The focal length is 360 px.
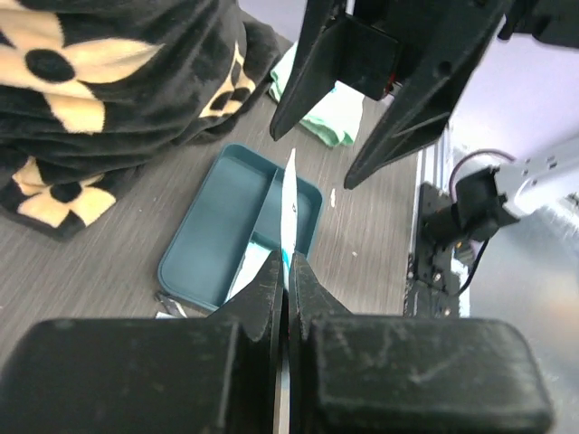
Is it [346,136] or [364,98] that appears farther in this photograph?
[364,98]

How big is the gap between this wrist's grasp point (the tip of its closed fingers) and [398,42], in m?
0.158

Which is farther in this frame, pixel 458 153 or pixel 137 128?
pixel 458 153

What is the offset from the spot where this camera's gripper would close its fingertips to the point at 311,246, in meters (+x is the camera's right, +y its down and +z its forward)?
(0.030, 0.018, 0.302)

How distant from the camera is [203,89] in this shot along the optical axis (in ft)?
1.308

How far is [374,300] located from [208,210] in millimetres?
258

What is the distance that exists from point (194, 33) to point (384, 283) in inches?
15.69

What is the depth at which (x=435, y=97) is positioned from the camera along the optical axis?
0.210 metres

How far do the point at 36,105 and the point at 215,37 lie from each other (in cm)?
18.6

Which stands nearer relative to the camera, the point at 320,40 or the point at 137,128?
the point at 320,40

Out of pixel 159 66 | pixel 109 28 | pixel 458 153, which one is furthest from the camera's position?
pixel 458 153

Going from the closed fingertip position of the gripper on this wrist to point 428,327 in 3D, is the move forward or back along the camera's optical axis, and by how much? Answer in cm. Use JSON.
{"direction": "back", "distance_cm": 11.5}

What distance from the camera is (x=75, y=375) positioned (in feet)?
0.101

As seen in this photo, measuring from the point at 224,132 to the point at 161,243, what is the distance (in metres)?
0.180

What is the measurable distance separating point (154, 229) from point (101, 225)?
0.053m

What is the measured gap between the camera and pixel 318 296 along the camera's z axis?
96 millimetres

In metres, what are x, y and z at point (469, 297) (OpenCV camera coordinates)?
(0.298, 0.131, 0.582)

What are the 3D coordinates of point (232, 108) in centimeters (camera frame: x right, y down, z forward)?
(-7.9, -15.4, 49.5)

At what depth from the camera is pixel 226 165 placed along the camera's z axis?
0.477 meters

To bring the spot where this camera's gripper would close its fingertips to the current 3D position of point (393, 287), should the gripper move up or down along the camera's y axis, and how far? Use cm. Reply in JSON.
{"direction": "down", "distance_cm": 8.4}

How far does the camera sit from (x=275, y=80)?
557 millimetres

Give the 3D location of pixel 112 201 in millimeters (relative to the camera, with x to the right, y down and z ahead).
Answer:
(-188, -18, 375)

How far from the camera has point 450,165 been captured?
0.715 metres

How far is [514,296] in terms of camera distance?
0.636 metres

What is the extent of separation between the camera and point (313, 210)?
500 mm

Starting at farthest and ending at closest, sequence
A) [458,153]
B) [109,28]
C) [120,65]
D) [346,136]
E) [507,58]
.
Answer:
1. [458,153]
2. [507,58]
3. [346,136]
4. [120,65]
5. [109,28]

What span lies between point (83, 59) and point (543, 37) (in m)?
0.340
